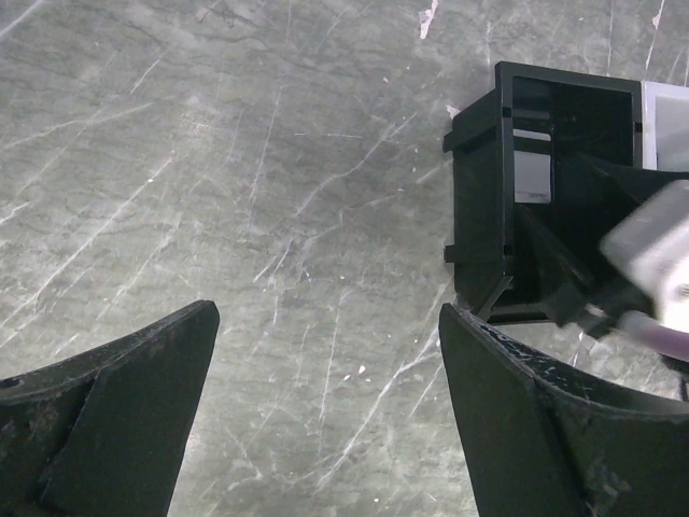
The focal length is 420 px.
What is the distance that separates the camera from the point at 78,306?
0.275 metres

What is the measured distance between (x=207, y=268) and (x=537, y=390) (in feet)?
0.827

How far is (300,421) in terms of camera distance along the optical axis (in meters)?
0.310

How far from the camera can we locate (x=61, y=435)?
0.073 meters

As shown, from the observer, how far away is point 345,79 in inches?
12.84

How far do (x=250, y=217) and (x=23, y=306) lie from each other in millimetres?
155

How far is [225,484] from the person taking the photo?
0.296 meters

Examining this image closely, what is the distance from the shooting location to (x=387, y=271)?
33.1 centimetres

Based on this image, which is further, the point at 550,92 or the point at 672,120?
the point at 672,120

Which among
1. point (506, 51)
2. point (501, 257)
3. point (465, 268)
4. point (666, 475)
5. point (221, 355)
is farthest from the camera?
point (506, 51)

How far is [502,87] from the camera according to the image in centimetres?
27.1

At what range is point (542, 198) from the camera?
0.366 metres

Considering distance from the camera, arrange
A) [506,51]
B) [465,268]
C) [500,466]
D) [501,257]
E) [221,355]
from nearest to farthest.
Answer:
[500,466], [501,257], [221,355], [465,268], [506,51]

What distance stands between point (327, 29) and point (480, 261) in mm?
211

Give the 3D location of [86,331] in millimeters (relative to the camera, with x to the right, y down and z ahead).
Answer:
(-170, 46, 276)

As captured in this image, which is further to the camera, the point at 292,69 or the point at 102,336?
the point at 292,69

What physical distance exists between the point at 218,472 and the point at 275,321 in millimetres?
112

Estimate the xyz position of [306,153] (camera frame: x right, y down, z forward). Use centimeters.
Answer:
(-2.8, -8.1, 31.7)

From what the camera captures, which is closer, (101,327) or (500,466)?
(500,466)

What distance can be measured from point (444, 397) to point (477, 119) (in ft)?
0.712

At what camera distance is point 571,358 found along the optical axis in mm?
374

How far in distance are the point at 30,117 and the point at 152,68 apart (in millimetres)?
84

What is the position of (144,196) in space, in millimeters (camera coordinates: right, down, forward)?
(-136, -44, 287)
